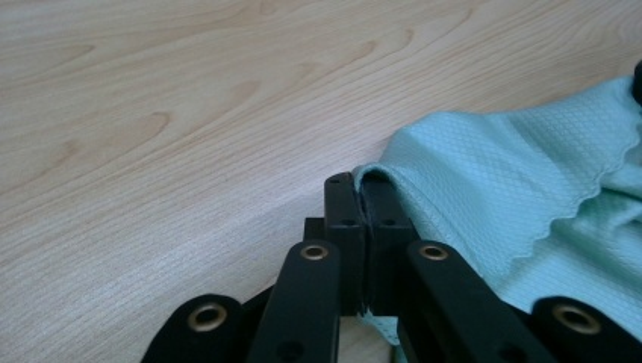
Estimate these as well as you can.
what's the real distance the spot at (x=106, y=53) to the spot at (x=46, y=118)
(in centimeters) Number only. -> 4.9
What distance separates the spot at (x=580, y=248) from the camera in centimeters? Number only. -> 14.8
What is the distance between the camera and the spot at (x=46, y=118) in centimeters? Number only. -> 15.4
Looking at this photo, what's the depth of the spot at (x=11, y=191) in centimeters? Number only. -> 13.5
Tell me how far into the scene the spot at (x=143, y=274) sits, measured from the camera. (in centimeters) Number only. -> 12.6
